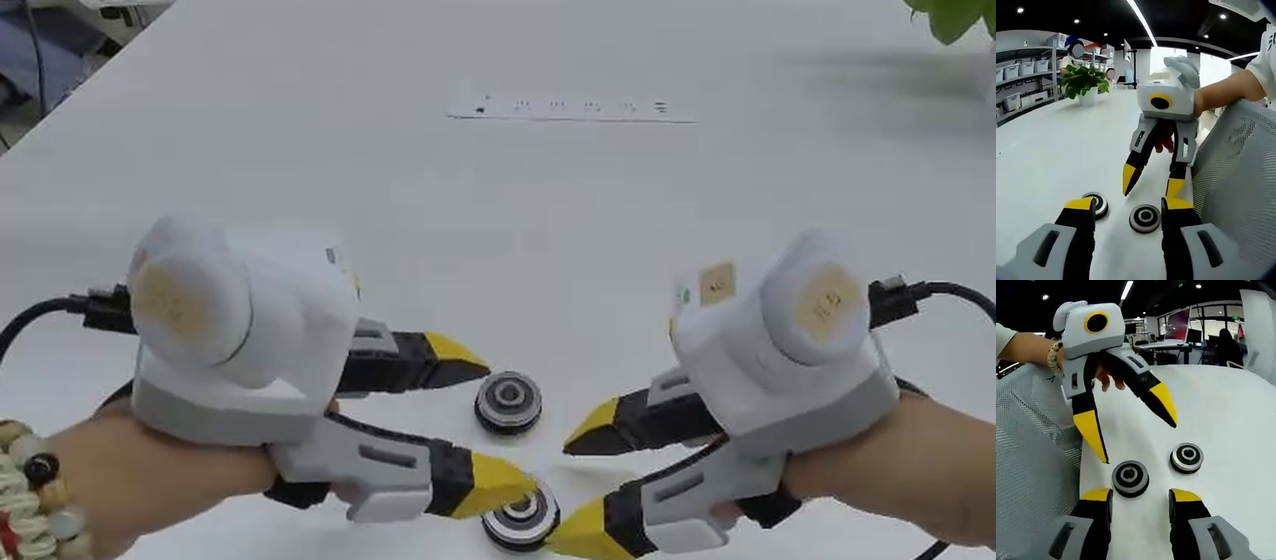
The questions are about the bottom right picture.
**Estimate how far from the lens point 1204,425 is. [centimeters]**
20.2 centimeters

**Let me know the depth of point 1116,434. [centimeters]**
20.9 centimeters

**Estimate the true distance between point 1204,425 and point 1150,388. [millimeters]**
141 millimeters

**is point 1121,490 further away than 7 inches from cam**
no

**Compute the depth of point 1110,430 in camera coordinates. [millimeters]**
217 millimeters

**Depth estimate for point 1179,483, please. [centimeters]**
12.8 centimeters

